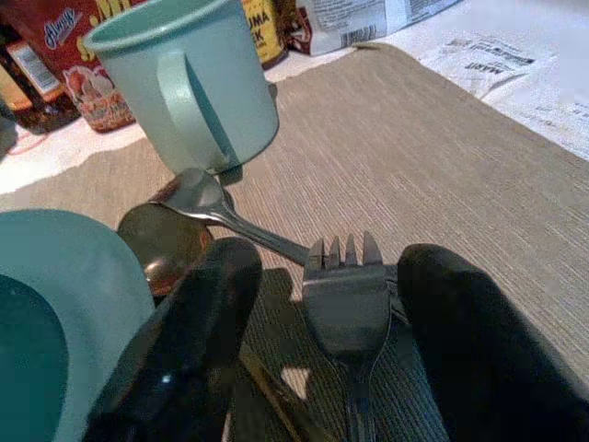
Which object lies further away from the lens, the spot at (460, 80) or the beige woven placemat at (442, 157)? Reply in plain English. The spot at (460, 80) is further away.
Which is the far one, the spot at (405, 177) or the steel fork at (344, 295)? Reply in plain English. the spot at (405, 177)
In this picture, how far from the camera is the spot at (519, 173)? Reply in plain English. I'd estimate 6.2 inches.
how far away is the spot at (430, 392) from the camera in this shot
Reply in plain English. Around 4.3 inches.
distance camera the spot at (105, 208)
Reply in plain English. It's 8.4 inches away.
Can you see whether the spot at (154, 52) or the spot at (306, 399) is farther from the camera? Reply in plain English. I'd go with the spot at (154, 52).
